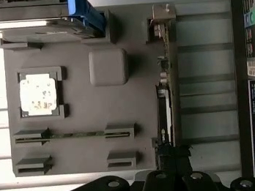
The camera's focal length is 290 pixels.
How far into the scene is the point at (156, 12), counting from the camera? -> 23.6 centimeters.
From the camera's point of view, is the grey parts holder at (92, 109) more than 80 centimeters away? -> No.
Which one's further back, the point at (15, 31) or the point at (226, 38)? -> The point at (226, 38).
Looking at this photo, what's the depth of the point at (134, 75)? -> 36.6 centimeters.
